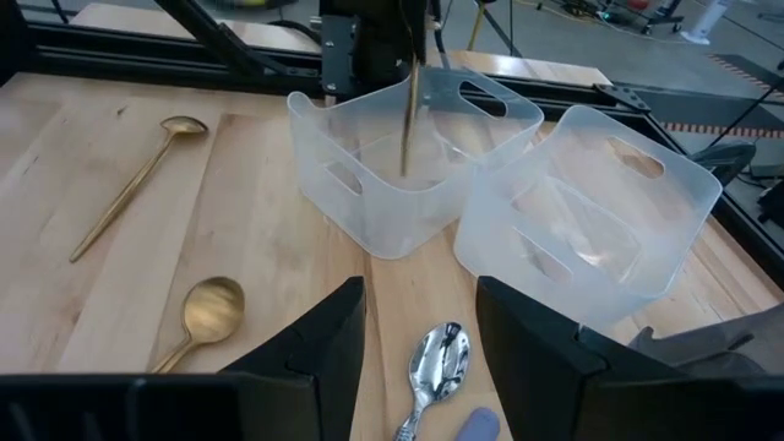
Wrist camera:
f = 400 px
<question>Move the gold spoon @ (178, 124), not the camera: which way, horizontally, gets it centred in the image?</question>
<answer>right</answer>
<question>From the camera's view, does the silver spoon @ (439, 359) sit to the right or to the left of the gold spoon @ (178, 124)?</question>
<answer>right</answer>
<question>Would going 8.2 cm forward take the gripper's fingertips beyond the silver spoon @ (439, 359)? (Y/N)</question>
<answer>N</answer>
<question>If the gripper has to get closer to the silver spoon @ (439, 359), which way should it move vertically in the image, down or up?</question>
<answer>down</answer>
